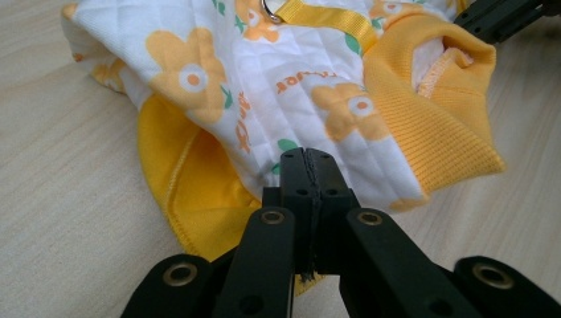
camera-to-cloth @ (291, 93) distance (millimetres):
109
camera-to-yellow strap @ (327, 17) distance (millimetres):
146
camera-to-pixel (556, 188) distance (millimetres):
158
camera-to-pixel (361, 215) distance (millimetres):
72
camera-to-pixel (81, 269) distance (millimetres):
97
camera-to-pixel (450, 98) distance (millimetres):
129
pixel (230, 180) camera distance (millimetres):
103
